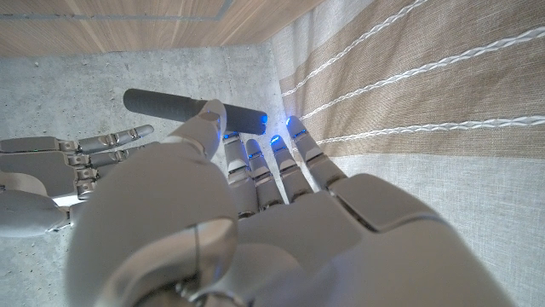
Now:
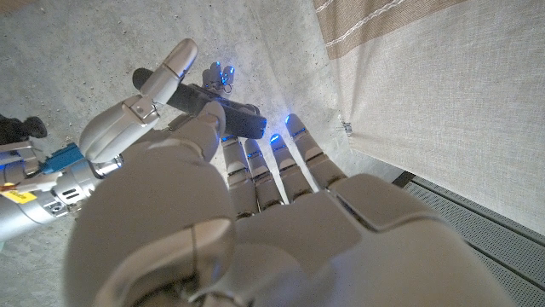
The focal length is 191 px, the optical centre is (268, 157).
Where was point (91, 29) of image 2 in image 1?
[79, 89]
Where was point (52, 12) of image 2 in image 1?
[45, 68]
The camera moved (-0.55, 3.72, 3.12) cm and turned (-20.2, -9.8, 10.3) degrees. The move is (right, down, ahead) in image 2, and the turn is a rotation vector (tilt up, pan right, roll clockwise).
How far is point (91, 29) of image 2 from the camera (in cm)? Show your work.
Same point in image 1: (79, 89)
Lens distortion: small, but non-square pixels can throw off triangulation
Depth by eye ≈ 49.5 cm
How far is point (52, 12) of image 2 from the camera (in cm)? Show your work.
Same point in image 1: (45, 68)
Lens distortion: small, but non-square pixels can throw off triangulation
Depth by eye ≈ 46.0 cm
